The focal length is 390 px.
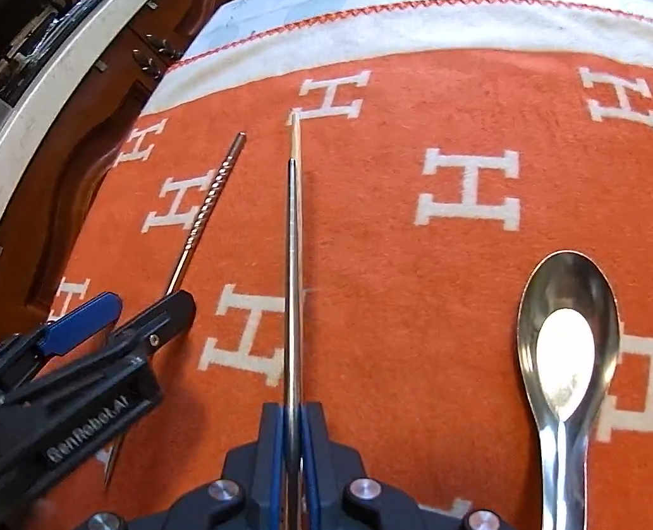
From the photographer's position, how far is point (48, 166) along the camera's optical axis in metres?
0.306

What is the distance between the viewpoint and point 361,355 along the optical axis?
148 millimetres

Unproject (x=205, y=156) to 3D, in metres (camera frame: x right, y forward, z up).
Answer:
(-0.079, 0.243, 0.074)

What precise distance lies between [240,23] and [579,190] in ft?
1.159

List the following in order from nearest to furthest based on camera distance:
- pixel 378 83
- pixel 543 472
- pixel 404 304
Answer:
pixel 543 472 → pixel 404 304 → pixel 378 83

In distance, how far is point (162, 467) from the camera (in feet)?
0.512

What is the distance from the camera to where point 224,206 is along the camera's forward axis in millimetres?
213

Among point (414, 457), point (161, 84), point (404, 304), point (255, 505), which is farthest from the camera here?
point (161, 84)

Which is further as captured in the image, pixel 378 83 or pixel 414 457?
pixel 378 83

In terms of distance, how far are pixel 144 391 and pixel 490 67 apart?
237 millimetres

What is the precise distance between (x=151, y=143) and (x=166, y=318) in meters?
0.185

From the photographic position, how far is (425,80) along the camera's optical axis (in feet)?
0.659

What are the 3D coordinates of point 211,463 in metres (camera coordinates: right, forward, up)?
(-0.050, 0.149, -0.087)

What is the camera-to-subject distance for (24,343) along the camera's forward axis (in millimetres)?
153

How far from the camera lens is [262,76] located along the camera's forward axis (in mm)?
262

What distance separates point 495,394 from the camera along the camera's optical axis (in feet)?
0.403

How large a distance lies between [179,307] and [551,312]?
0.534 ft

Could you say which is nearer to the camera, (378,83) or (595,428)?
(595,428)

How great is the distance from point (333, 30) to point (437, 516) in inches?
11.99

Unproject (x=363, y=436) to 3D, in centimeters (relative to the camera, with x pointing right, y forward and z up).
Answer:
(1.5, 13.3, -6.3)

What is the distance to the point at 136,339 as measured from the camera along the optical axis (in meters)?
0.135

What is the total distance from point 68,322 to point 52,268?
0.205 meters
